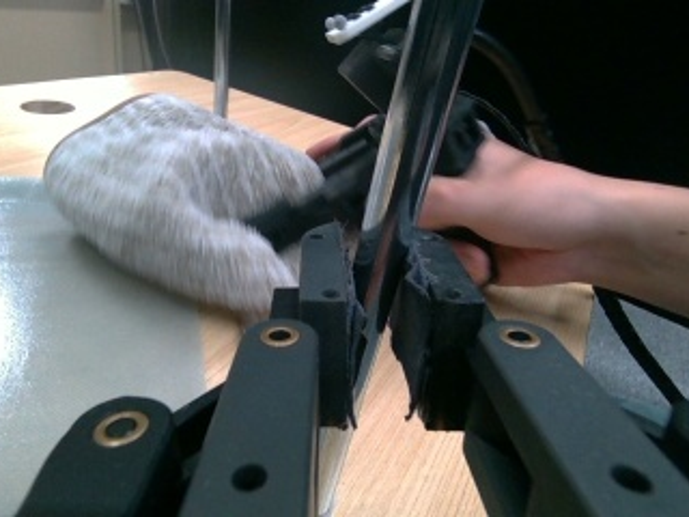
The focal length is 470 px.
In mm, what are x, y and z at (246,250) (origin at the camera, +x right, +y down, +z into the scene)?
(-49, -4, 233)

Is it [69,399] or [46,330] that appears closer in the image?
[69,399]

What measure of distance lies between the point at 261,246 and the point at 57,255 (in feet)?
0.403

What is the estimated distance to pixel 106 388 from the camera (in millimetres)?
189

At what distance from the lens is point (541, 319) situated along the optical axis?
0.970ft

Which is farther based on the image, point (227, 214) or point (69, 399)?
point (227, 214)

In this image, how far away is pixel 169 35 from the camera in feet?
4.421

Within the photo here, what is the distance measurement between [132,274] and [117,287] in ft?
0.045

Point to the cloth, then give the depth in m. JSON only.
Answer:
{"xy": [166, 203], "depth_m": 0.230}

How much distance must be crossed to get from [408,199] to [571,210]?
179 mm

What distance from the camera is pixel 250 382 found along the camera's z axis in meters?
0.063

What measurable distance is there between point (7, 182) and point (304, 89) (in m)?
1.007

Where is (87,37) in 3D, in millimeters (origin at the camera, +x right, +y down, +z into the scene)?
(-927, -795, 1630)

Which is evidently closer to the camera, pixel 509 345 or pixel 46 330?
pixel 509 345

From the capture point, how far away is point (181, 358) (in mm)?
212

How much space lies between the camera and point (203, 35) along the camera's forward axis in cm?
133.0

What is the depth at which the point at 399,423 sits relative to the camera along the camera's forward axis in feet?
0.673

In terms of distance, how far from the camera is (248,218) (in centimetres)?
24.7
